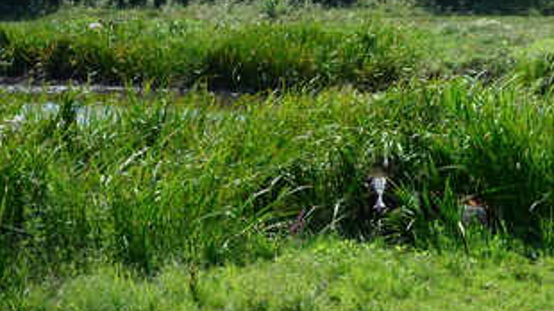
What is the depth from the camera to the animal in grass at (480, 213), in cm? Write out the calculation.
Edges: (460, 213), (493, 213)
Real size across the line of sight: about 28.1 cm
Size in pixels = 493 - 460 = 33 px
Focal length: about 1010 px
Distance from the camera = focal length * real size / size in pixels = 1010 * 28.1 / 33 = 860.0 cm
